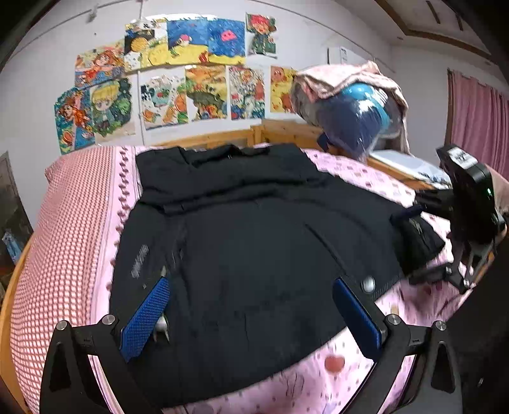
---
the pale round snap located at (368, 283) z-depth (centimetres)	15.5
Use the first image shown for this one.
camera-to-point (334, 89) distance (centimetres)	56.6
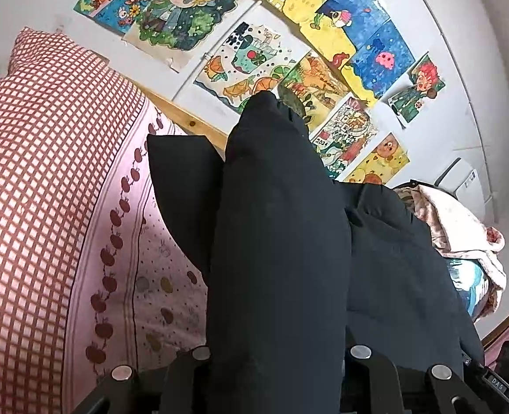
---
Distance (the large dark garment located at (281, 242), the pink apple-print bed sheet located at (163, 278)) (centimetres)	23.1
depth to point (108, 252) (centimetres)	24.4
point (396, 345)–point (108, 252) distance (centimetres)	25.8
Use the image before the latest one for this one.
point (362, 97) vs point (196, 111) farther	point (196, 111)
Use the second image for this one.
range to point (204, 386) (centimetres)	7.2
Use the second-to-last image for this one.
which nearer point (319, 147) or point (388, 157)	point (388, 157)
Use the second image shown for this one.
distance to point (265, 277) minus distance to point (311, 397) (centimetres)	2.4
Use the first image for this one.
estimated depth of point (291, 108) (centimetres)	127.5
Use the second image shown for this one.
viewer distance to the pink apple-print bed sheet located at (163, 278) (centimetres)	29.1
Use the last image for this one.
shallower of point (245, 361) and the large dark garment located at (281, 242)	point (245, 361)
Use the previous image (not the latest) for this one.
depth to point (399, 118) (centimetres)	60.2
